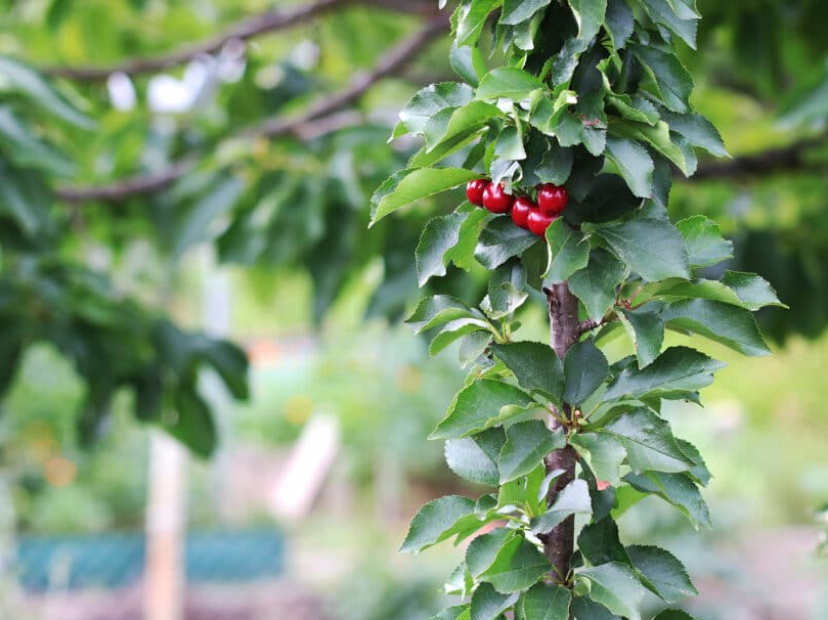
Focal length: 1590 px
### Which of the surface at (41, 297) and the cluster of red cherries at (521, 205) is at the greater distance from the camera?
The surface at (41, 297)

### Which of the tree branch at (273, 125) and the green leaf at (727, 291) is at the greater distance from the camera?
The tree branch

### Give the 3D distance separating the green leaf at (727, 291) and the cluster of red cherries at (521, 205). Measure in centimeters.
15.3 cm

### need distance the tree trunk at (563, 461) to the tree branch at (273, 125)
Measure in centimeters.
187.0 cm

### The surface at (562, 577) is how far from the surface at (41, 297) in centimeters?
154.5 cm

### The surface at (537, 508) is how far from the camera in centimeters?
110.1 cm

### please estimate depth for the tree trunk at (563, 461)
Measure in centimeters.
111.5 cm

### How far off is the surface at (698, 295) from whoever took this picture in centimeters?
110.1 cm

